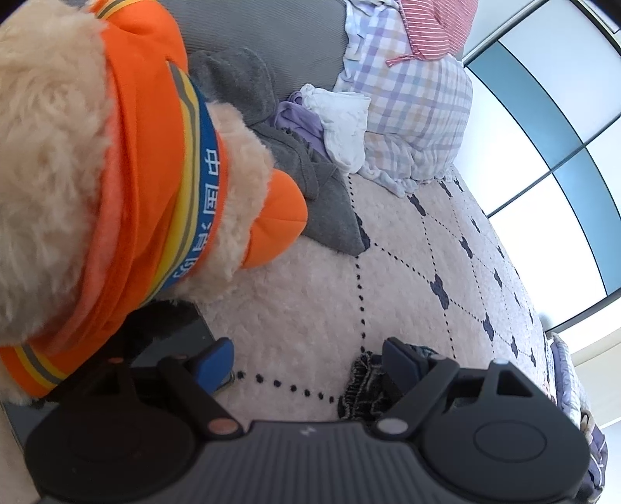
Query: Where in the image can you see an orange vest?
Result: x=116, y=174
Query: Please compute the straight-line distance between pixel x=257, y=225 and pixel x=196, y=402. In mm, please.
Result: approx. 126 mm
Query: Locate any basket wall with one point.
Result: I can't tell, because I don't see any basket wall.
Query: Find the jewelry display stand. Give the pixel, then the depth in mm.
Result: I can't tell, because I don't see any jewelry display stand.
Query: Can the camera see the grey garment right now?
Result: yes
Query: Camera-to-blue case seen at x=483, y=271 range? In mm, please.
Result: The camera can't see the blue case from here.
